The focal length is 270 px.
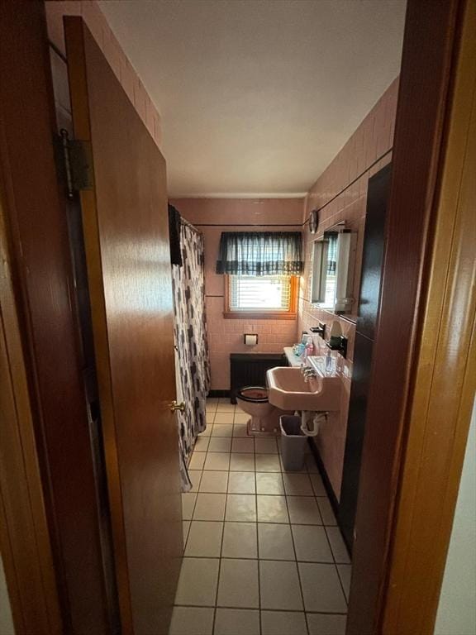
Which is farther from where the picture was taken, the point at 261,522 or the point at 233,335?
the point at 233,335

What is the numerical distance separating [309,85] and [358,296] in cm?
107

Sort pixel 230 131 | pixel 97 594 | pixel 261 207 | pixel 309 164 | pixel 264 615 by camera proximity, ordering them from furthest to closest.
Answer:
1. pixel 261 207
2. pixel 309 164
3. pixel 230 131
4. pixel 264 615
5. pixel 97 594

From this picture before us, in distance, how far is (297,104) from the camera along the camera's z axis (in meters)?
1.38

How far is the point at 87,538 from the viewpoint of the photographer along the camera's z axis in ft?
2.33

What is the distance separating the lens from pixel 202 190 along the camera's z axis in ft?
9.51

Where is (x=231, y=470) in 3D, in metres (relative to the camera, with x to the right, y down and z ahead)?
(-0.05, 1.26, 2.20)

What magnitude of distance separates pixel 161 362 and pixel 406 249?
96cm

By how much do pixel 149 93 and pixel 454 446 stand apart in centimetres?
174

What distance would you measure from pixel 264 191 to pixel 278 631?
10.7 ft

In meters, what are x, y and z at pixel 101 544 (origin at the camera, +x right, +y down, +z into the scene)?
(-0.41, 0.67, 0.80)

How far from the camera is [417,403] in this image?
480mm

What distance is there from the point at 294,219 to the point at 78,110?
9.20ft

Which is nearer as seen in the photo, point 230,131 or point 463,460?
point 463,460

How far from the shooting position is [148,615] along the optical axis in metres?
0.98

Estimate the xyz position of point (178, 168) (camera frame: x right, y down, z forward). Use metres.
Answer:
(-0.50, -1.26, 2.26)

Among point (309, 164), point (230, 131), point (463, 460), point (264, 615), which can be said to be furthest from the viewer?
point (309, 164)

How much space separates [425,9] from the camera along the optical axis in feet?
1.52

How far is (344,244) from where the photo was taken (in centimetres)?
164

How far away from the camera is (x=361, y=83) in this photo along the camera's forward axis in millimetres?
1222

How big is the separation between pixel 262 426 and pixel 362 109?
257cm

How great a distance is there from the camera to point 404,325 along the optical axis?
0.50 metres

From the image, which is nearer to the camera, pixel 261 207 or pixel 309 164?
pixel 309 164
